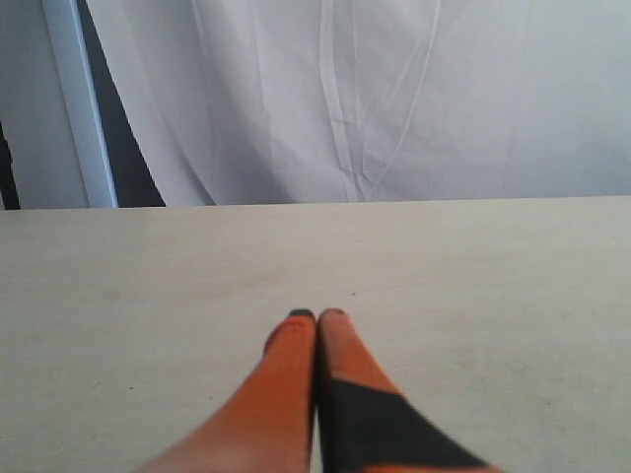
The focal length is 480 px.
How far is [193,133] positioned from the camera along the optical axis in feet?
2.60

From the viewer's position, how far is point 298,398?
0.08 m

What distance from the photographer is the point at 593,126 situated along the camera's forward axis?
0.78 metres

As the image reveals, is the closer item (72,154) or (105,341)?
(105,341)

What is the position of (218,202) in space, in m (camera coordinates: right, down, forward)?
(-0.170, -0.021, 0.855)

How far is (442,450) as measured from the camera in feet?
0.21

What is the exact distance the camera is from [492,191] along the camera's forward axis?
2.745 ft

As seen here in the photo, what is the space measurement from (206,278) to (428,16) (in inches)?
19.63

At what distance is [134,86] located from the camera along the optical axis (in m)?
0.74

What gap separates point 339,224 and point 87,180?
2.139 ft

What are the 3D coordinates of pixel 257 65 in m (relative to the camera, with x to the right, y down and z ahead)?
(-0.087, -0.228, 0.742)

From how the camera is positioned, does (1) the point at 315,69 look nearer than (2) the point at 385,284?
No

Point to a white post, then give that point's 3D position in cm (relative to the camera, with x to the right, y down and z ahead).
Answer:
(80, 109), at (-46.1, -20.6, 96.2)

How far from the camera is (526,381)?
381 mm

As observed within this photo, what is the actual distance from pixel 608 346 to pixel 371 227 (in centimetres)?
30.1

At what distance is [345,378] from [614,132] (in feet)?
2.84

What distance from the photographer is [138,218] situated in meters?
0.69

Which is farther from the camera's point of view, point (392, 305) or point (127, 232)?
point (127, 232)
